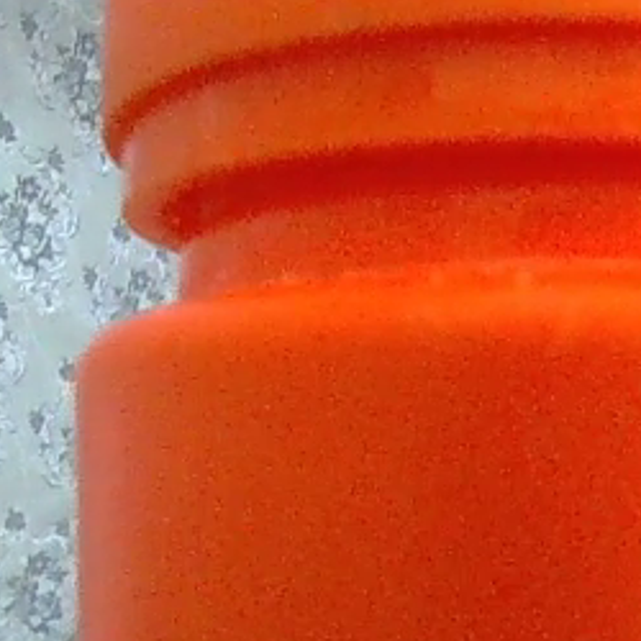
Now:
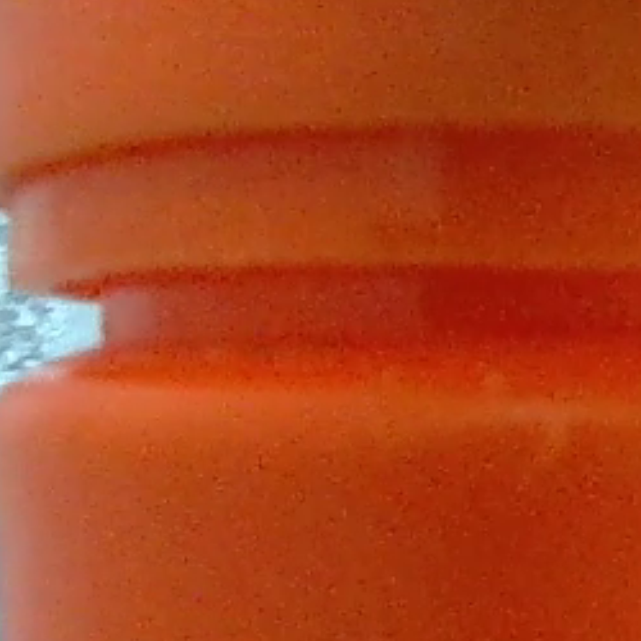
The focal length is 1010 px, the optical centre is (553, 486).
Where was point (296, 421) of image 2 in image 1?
moved
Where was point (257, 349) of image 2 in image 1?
moved
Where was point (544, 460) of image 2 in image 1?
moved
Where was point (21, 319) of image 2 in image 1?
out of view
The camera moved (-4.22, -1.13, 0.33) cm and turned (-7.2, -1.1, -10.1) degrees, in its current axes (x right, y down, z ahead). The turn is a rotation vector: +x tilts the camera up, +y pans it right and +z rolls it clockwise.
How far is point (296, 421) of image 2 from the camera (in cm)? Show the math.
In image 1: it moved, so can't triangulate
Depth by eye ≈ 4.5 cm
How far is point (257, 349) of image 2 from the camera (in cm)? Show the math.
In image 1: it moved, so can't triangulate
Depth by eye ≈ 4.8 cm
